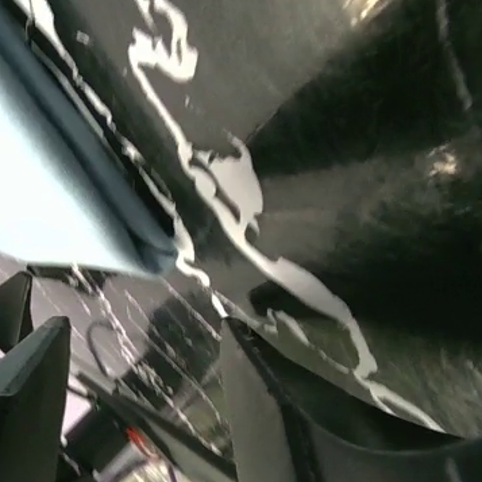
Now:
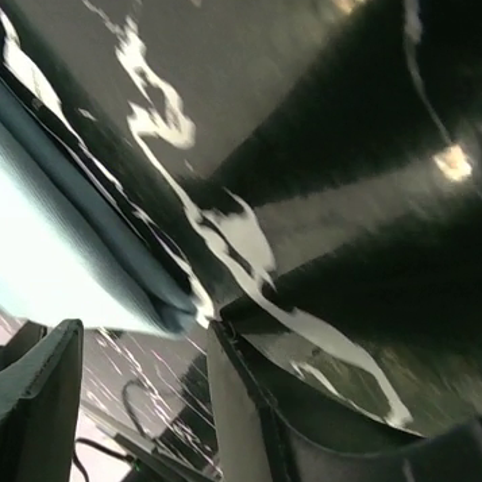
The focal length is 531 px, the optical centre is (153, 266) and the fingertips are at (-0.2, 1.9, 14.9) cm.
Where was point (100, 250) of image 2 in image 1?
[85, 186]
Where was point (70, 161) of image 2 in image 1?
[61, 88]
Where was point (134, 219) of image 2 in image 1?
[122, 154]
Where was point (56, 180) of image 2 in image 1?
[44, 108]
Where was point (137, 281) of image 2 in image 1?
[121, 220]
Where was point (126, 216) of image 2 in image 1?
[114, 151]
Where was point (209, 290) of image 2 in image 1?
[192, 233]
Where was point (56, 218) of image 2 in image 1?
[41, 148]
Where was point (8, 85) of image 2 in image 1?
[1, 0]
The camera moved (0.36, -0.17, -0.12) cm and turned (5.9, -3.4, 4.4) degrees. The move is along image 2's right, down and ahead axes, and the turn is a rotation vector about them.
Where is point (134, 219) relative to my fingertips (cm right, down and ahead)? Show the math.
Match in image 1: (122, 154)
Lens distortion: small
Corrected for the turn = (122, 154) rotated by (-5.9, 3.4, -4.4) degrees = (148, 212)
Parallax in x = 148 − 134 = 14 px
Pixels from centre = 148 − 153 = -5 px
Depth = (focal length × move right − pixels from centre × move ahead) ÷ parallax = (531 × 0.36 − (-5) × (-0.12)) ÷ 14 = (191.16 − 0.6) ÷ 14 = 190.56 ÷ 14 = 13.6 cm
Right of the camera = (x − centre x) × depth ÷ focal length = (134 − 153) × 13.6 ÷ 531 = -0.5 cm
Down from the camera = (y − centre y) × depth ÷ focal length = (219 − 266) × 13.6 ÷ 531 = -1.2 cm
Offset = (right, down, depth) − fingertips = (-0.5, -1.2, 13.6) − (-0.2, 1.9, 14.9) = (-0.3, -3.1, -1.3) cm
Would closing now pinch that exact spot? no
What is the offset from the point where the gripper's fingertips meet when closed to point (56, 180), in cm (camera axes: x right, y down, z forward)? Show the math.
Match in image 1: (44, 108)
Lens distortion: small
Corrected for the turn = (44, 108) rotated by (-5.9, 3.4, -4.4) degrees = (69, 175)
Parallax in x = 69 − 56 = 13 px
Pixels from centre = 69 − 153 = -84 px
Depth = (focal length × move right − pixels from centre × move ahead) ÷ parallax = (531 × 0.36 − (-84) × (-0.12)) ÷ 13 = (191.16 − 10.08) ÷ 13 = 181.08 ÷ 13 = 13.9 cm
Right of the camera = (x − centre x) × depth ÷ focal length = (56 − 153) × 13.9 ÷ 531 = -2.5 cm
Down from the camera = (y − centre y) × depth ÷ focal length = (180 − 266) × 13.9 ÷ 531 = -2.3 cm
Offset = (right, down, depth) − fingertips = (-2.5, -2.3, 13.9) − (-0.2, 1.9, 14.9) = (-2.3, -4.2, -1.0) cm
Would closing now pinch that exact spot? no
